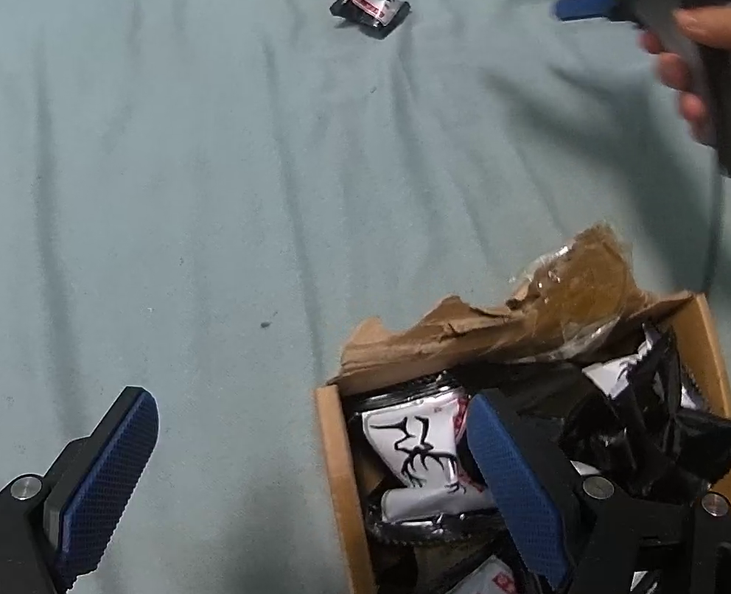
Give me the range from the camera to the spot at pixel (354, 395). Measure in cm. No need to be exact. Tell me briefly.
From where the picture was taken, the spot at pixel (354, 395) is about 17cm away.
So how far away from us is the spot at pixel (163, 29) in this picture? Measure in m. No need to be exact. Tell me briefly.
The estimated depth of the spot at pixel (163, 29) from the camera is 0.32m.
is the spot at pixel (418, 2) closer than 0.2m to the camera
no
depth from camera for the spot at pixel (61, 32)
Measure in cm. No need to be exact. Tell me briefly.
The estimated depth of the spot at pixel (61, 32) from the camera is 32cm.
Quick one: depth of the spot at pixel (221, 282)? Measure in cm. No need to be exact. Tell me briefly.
In camera coordinates, the spot at pixel (221, 282) has a depth of 23cm.
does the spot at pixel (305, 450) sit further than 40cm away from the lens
no
